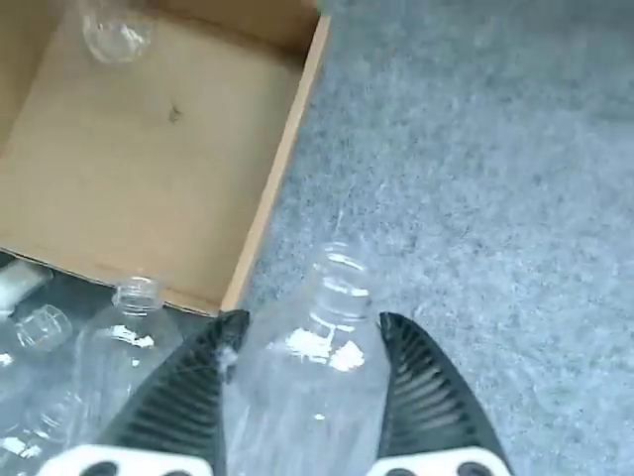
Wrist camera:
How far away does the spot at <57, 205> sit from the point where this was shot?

Its depth is about 23.5 cm.

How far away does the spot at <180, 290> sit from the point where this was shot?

Its depth is about 23.3 cm.

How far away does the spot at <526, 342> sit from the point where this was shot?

Its depth is about 24.4 cm.

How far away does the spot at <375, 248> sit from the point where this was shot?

Its depth is about 24.6 cm.

